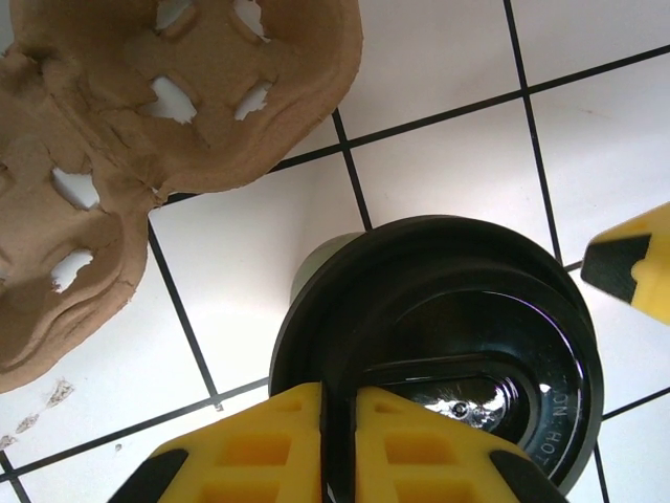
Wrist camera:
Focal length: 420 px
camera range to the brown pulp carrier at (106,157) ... 14.1 cm
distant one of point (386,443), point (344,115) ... point (344,115)
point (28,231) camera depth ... 17.8 cm
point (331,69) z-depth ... 15.2 cm
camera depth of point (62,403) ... 19.5 cm
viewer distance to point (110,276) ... 15.1 cm
